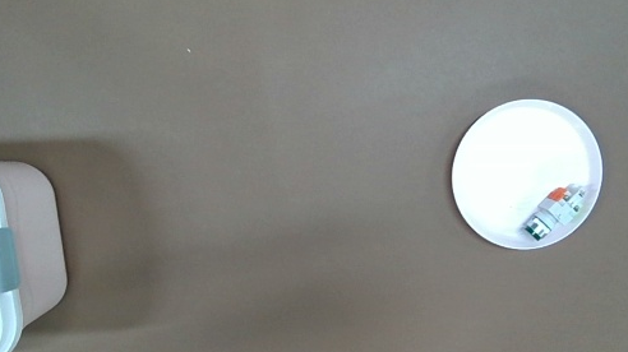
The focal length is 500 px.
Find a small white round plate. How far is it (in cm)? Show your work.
Position in the image: (530, 147)
Endpoints: (452, 174), (601, 174)
Size in the image = 601 − 452 = 149 px
Actual size ≈ 18.5 cm
Distance = focal length × actual size ÷ size in the image = 500 × 18.5 ÷ 149 = 62.1 cm
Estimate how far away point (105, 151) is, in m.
0.625
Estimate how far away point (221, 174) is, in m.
0.627
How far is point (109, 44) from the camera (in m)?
0.604
